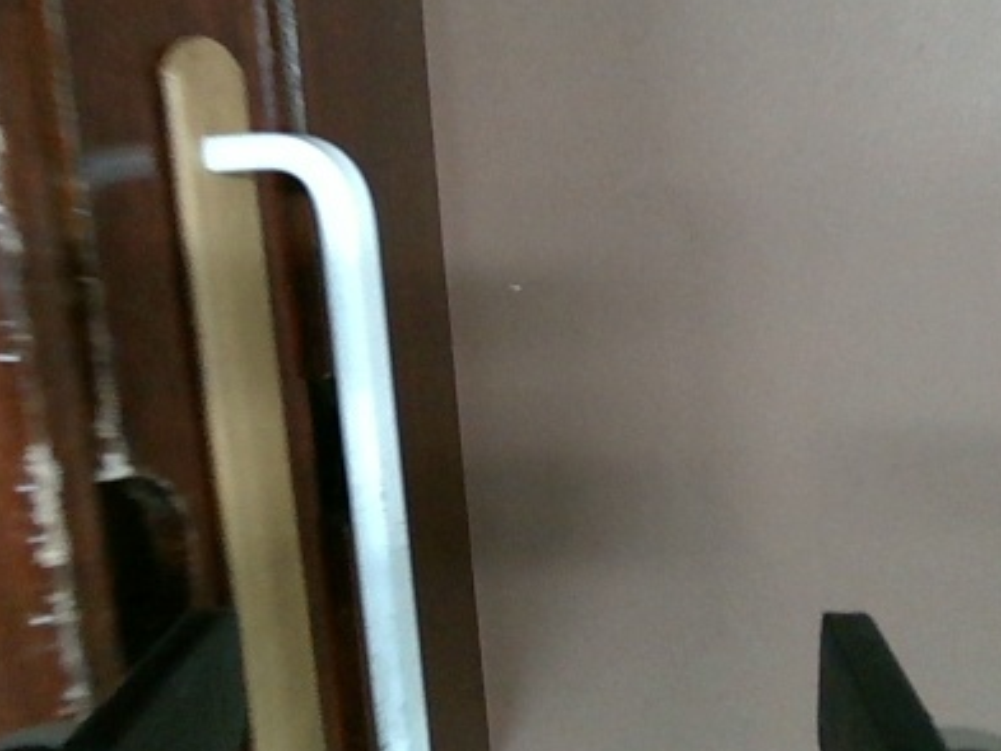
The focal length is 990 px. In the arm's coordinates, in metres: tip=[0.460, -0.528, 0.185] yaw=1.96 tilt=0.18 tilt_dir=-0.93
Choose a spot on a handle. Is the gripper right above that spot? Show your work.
Handle: at (357, 459)
Going straight down, the gripper lands at: (660, 389)
Error right in the image ≈ -0.046 m
Error up in the image ≈ 0.022 m (measured parallel to the ground, though from here the point appears below the landing spot)
Image right, in the arm's axes = (cos(yaw), sin(yaw)) = (cos(1.96), sin(1.96)) = (-0.379, 0.925)
Image up, in the arm's axes = (-sin(yaw), cos(yaw)) = (-0.925, -0.379)
Move = error right × image right + error up × image up = -0.046 × (-0.379, 0.925) + 0.022 × (-0.925, -0.379) = (-0.003, -0.051) m
New position = tip + move = (0.460, -0.528) + (-0.003, -0.051) = (0.457, -0.579) m
Length of the move = √((-0.003)² + (-0.051)²) = 0.051 m
Lined up (within 0.02 m)? 0.051 ≥ 0.02, so no
